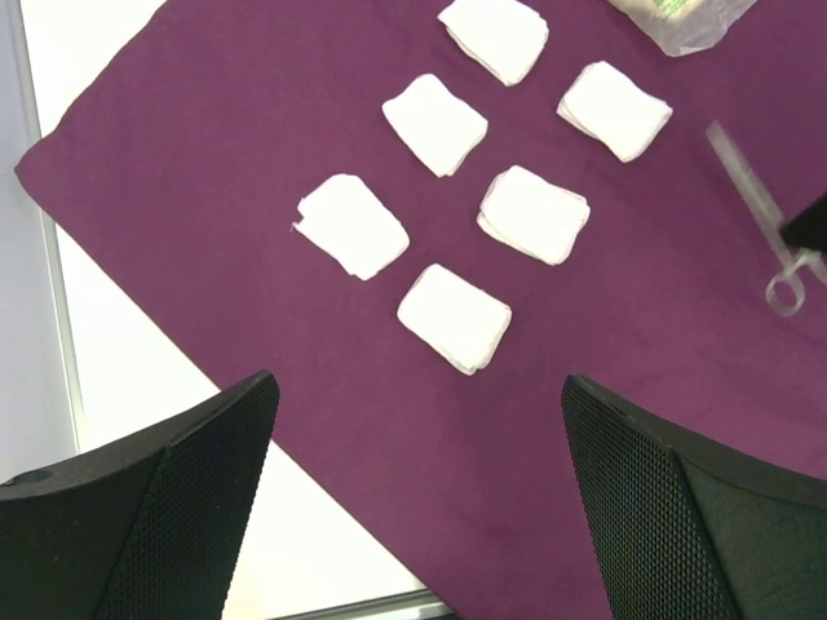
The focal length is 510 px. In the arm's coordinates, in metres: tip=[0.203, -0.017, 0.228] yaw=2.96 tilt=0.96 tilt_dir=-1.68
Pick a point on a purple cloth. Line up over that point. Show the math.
Purple cloth: pixel (182, 162)
Where the gripper would land: (448, 372)
Gap right in the picture: about -0.209 m
Gap up in the picture: about 0.162 m
Picture right, in the arm's axes = (cos(yaw), sin(yaw)) = (cos(2.96), sin(2.96)) = (-0.984, 0.181)
Picture up, in the arm's axes = (-sin(yaw), cos(yaw)) = (-0.181, -0.984)
Move = gap right * picture right + gap up * picture up = -0.209 * (-0.984, 0.181) + 0.162 * (-0.181, -0.984) = (0.176, -0.197) m
New position = tip + move = (0.203, -0.017) + (0.176, -0.197) = (0.379, -0.214) m
Distance to move = sqrt(0.176^2 + (-0.197)^2) = 0.264 m
Lined up before the move (within 0.02 m)? 0.264 >= 0.02, so no
